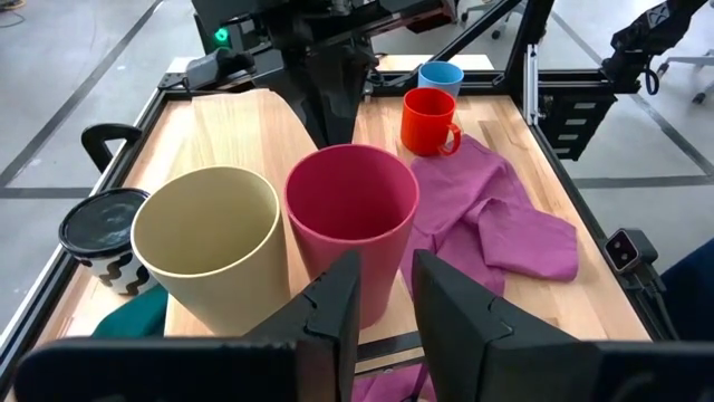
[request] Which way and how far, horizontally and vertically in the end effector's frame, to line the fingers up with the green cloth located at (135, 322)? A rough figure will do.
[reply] 24 cm to the left and 19 cm down
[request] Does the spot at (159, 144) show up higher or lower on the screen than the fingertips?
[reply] higher
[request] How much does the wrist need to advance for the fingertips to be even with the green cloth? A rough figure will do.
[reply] 21 cm
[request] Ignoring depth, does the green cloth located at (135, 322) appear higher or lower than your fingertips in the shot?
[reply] lower
